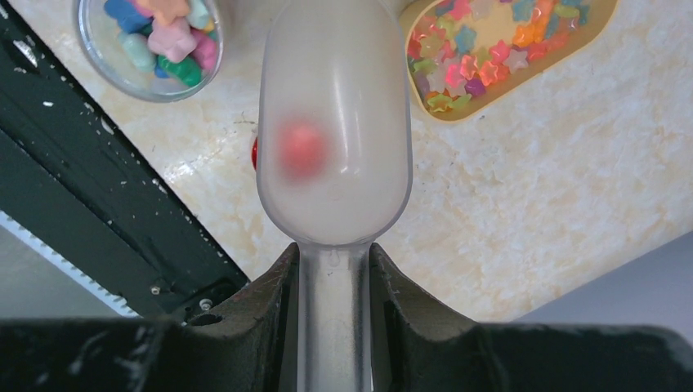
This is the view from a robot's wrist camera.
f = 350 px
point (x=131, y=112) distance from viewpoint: 11.2 inches.
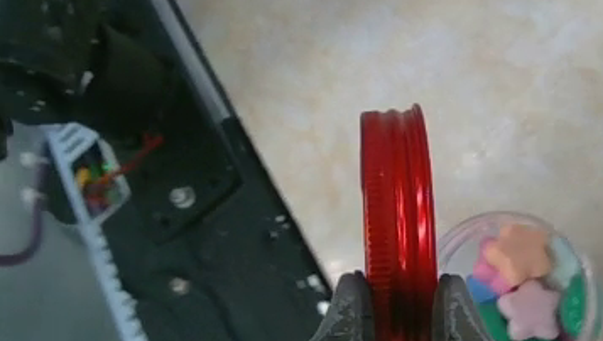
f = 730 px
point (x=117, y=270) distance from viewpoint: 19.2 inches.
